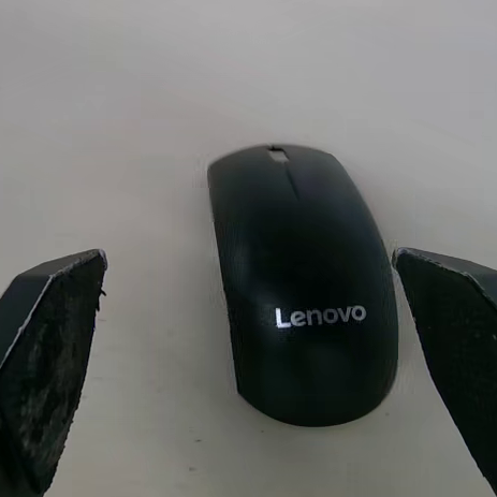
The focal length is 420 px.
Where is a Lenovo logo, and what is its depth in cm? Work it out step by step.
Location: (312, 317)
Edge pixels: (276, 318), (366, 314)
Size in the image = √((366 − 276)² + (318 − 314)²) = 90 px
Real size ≈ 2.6 cm
Distance from the camera = focal length × real size / size in the image = 420 × 2.6 / 90 = 12.1 cm
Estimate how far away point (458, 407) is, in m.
0.074
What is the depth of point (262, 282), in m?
0.124
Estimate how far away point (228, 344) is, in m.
0.134
